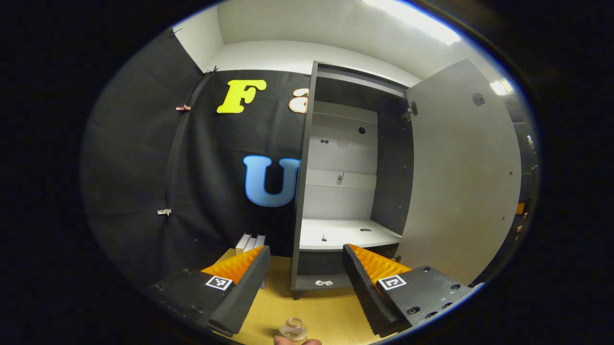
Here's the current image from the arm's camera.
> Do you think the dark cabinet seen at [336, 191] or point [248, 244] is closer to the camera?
Looking at the dark cabinet seen at [336, 191] and point [248, 244], what sits nearer the lens is point [248, 244].
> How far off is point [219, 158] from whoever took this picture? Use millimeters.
In camera coordinates, point [219, 158] has a depth of 806 mm.
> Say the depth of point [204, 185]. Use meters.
Along the camera's viewing axis, point [204, 185] is 0.779 m out.
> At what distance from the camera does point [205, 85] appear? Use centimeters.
From the lens, point [205, 85] is about 75.7 cm away.
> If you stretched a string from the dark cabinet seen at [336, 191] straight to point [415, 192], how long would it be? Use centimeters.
A straight line from the dark cabinet seen at [336, 191] to point [415, 192] would be 36.8 cm long.
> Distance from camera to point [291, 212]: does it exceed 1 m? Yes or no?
No
